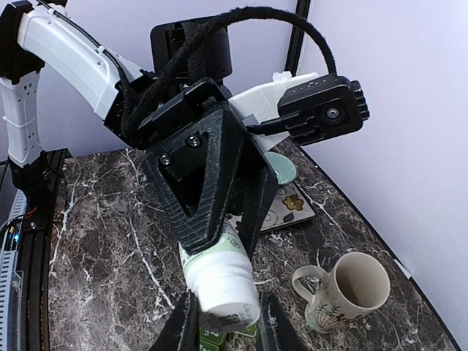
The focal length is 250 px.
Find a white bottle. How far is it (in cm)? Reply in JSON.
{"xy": [218, 272], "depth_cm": 9.1}
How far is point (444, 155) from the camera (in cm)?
36.1
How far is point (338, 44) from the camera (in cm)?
56.7
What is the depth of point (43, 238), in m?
0.42
